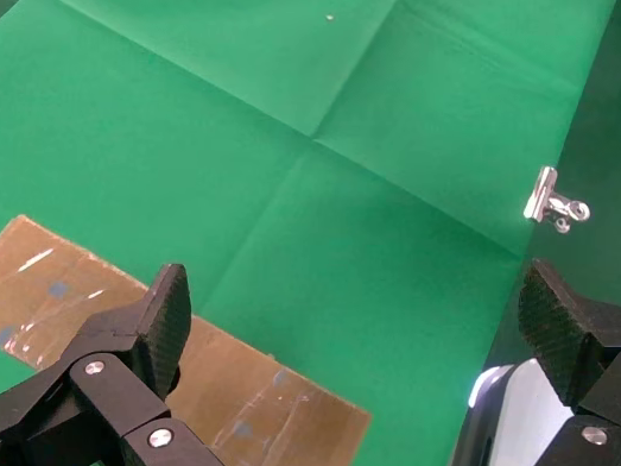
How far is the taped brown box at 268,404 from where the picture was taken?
446 millimetres.
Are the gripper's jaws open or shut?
The gripper's jaws are open.
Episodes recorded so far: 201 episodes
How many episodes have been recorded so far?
So far, 201 episodes have been recorded.
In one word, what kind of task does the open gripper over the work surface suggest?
Manipulation
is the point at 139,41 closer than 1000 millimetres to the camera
Yep.
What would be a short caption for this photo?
Robot gripper above a creased green cloth
